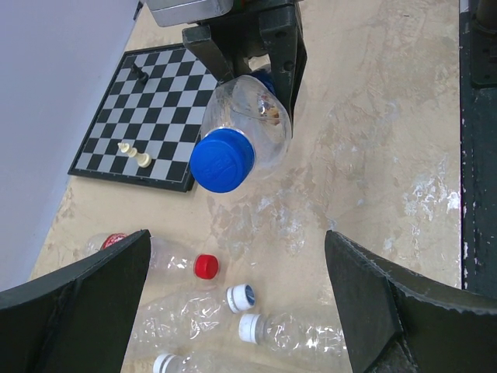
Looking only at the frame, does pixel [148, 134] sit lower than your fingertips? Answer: no
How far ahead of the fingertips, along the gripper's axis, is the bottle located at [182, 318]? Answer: 4.6 cm
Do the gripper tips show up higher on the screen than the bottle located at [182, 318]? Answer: yes
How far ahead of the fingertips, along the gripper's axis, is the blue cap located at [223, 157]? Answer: 3.7 cm
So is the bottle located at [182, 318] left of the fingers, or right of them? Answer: left
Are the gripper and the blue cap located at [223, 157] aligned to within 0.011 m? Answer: no
